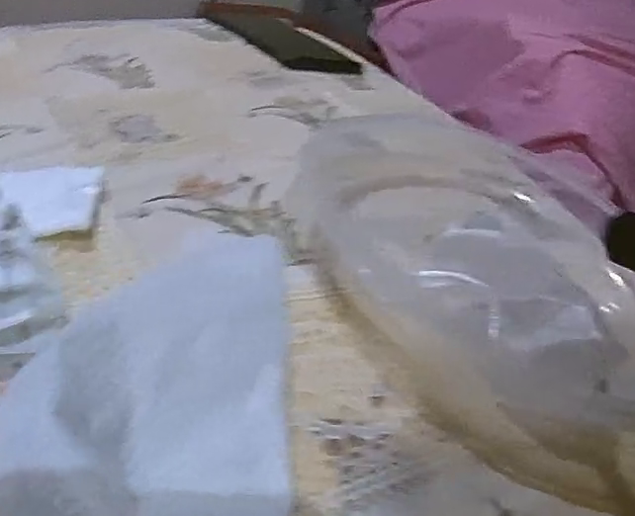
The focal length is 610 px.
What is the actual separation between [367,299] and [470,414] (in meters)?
0.064

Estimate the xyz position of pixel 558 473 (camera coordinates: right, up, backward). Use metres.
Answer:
(0.095, -0.075, -0.211)

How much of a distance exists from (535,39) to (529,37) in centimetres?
1.5

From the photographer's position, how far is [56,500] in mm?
126

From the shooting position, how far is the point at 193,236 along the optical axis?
0.264m

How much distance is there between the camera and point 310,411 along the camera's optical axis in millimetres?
200

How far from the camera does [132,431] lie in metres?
0.152

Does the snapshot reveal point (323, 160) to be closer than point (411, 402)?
No

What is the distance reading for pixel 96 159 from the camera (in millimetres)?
301

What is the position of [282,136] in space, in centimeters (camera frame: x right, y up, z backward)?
(-1.9, 7.5, -37.4)

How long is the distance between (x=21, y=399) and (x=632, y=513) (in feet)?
0.735

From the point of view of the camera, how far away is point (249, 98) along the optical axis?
0.415 meters

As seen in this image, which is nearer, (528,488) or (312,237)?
(528,488)

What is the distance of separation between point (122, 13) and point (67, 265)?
1677mm

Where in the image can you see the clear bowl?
(505, 301)

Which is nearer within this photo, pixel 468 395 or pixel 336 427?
pixel 336 427

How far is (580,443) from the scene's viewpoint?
22.9 centimetres

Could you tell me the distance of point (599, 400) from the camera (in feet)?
0.641
